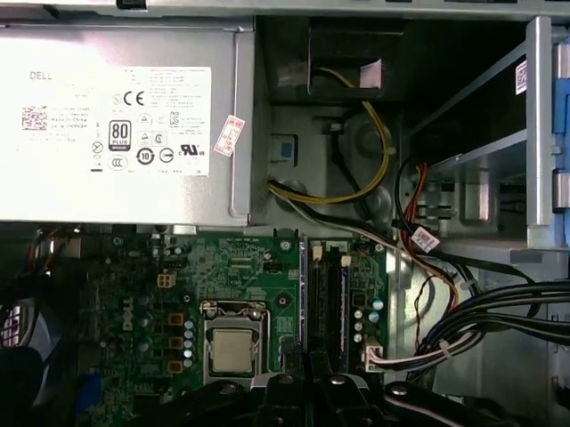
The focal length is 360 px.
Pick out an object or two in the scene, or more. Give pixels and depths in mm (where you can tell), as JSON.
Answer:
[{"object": "narrow strip", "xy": [304, 294]}, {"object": "power supply", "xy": [116, 124], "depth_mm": 136}]

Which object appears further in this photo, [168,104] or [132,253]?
[132,253]

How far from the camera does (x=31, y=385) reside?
0.611 ft

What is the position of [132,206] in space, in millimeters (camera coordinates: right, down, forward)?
(-58, -4, 136)

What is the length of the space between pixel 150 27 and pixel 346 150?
18.4 cm

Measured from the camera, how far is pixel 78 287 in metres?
0.23

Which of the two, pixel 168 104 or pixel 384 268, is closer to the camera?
pixel 168 104

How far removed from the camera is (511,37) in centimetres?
14.8

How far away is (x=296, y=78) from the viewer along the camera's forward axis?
20.7 cm

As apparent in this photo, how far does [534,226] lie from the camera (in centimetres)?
13.1

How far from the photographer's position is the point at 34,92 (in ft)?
0.45

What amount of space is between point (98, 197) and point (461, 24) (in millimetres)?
157

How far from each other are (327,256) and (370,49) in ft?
0.53

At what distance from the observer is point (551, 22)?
13.2cm

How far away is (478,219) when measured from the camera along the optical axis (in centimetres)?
28.0

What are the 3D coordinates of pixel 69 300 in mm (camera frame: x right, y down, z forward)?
(-133, 52, 217)

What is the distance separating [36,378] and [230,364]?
0.12 metres
